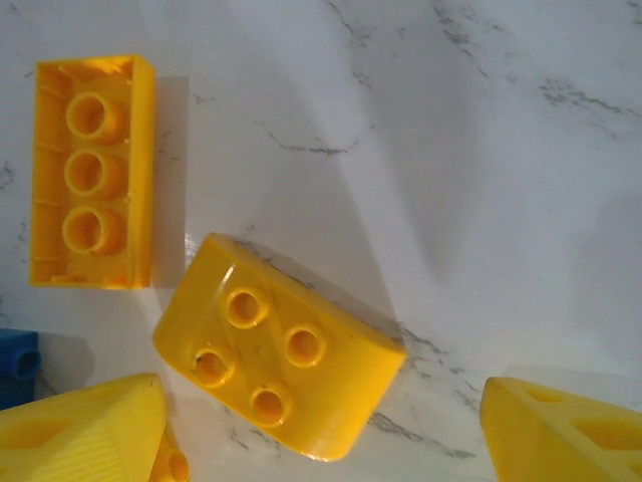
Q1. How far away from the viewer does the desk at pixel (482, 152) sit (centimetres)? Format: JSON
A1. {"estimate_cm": 10.5}

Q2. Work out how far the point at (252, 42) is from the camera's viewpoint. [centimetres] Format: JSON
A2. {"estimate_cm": 11.5}

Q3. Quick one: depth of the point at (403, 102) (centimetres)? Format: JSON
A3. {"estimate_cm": 10.8}

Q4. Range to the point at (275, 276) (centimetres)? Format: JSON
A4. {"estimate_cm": 9.8}

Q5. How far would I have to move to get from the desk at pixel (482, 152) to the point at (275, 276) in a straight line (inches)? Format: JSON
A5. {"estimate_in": 2.5}

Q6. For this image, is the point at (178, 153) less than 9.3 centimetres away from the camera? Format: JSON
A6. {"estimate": false}

